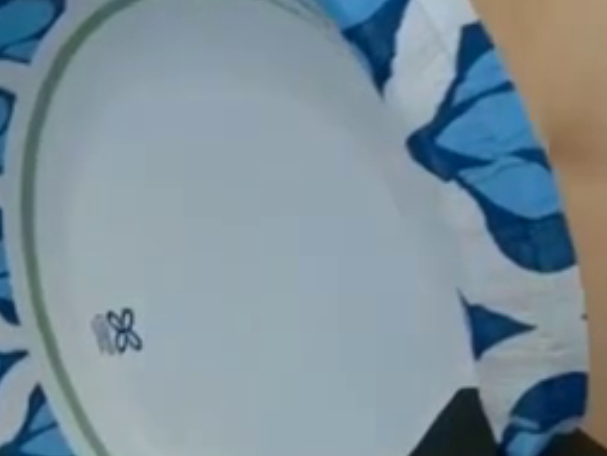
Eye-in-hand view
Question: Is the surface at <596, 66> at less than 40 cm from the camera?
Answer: Yep.

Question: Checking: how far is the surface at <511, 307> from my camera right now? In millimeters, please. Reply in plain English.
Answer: In camera coordinates, the surface at <511, 307> has a depth of 82 mm.

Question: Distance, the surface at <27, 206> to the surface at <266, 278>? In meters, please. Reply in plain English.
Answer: The direct distance between the surface at <27, 206> and the surface at <266, 278> works out to 0.059 m.

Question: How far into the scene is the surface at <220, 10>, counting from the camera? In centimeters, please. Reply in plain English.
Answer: The camera is separated from the surface at <220, 10> by 14.3 cm.

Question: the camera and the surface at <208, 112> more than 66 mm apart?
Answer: Yep.

